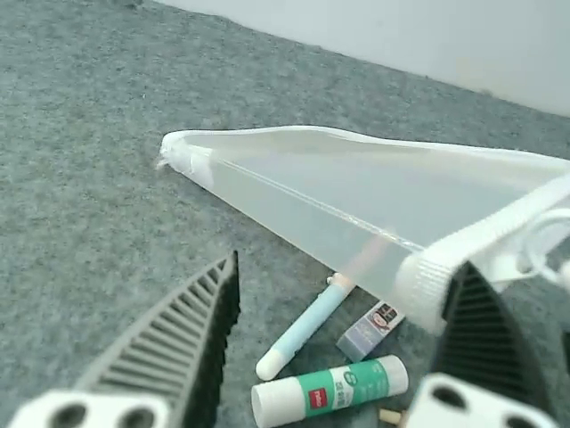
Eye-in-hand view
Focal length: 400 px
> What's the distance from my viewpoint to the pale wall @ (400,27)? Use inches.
15.8
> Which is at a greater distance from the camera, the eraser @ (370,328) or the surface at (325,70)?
surface at (325,70)
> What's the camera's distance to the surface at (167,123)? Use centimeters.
29.3
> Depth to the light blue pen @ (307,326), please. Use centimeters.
21.1
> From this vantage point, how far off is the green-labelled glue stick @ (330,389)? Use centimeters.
18.9
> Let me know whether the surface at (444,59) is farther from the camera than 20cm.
yes
